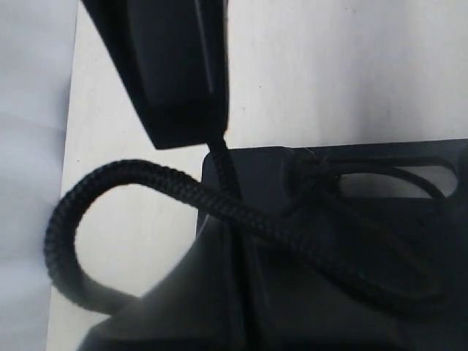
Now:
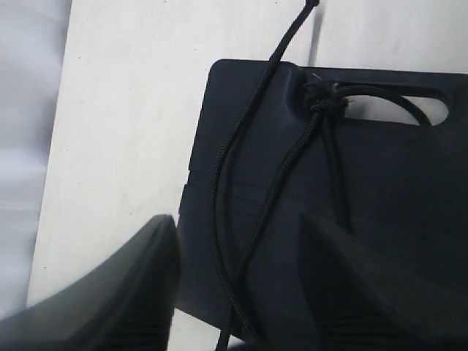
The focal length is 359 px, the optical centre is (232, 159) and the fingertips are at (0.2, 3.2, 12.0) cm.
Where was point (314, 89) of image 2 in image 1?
[307, 170]
